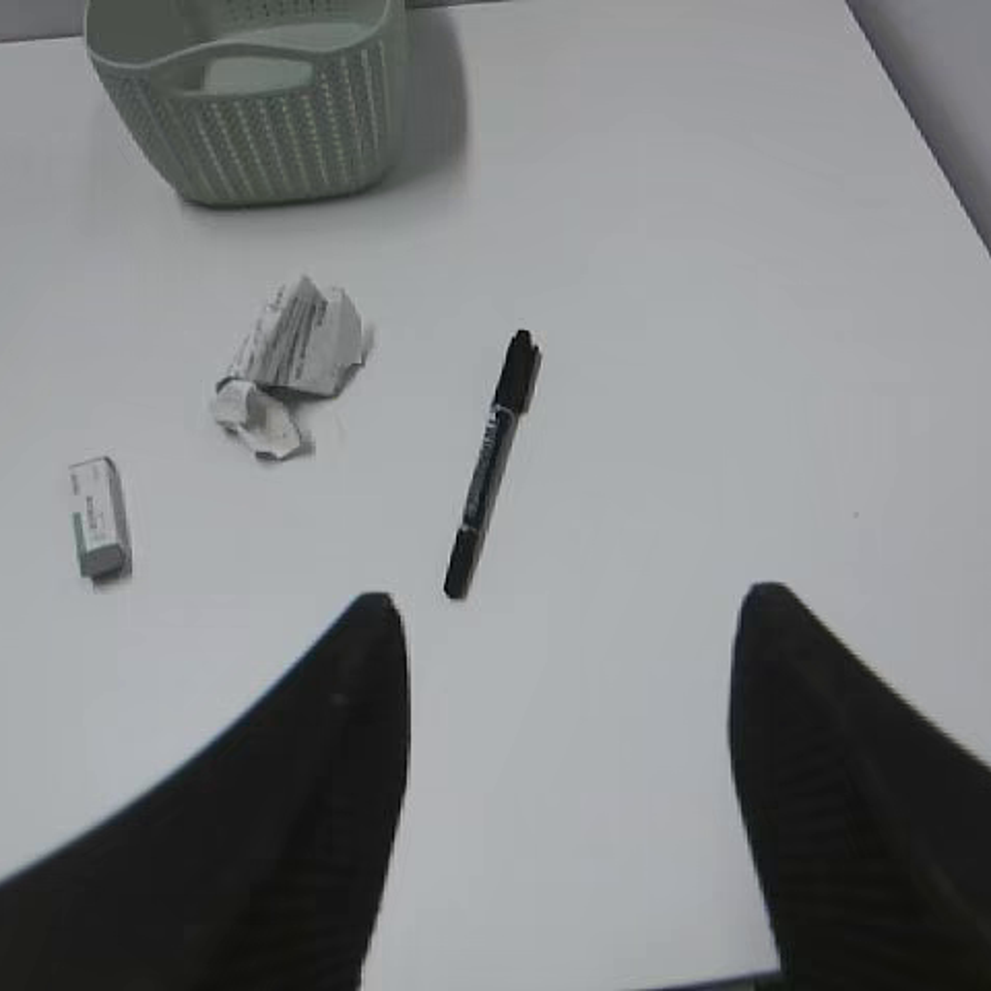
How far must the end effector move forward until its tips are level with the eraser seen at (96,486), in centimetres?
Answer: 27.3 centimetres
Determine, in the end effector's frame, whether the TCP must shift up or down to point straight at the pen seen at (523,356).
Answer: down
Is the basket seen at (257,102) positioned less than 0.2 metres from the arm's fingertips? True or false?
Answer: false
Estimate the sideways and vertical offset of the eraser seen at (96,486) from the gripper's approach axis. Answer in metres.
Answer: left 0.187 metres, down 0.107 metres
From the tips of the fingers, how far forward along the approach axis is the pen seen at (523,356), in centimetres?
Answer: 32.8 centimetres
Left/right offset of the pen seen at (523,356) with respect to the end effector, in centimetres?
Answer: left 1.7 centimetres
